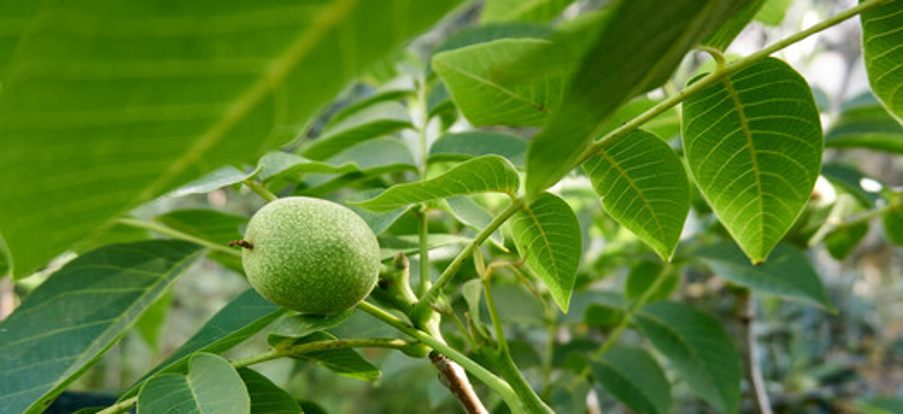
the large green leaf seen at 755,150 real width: 47 mm
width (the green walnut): 38 mm
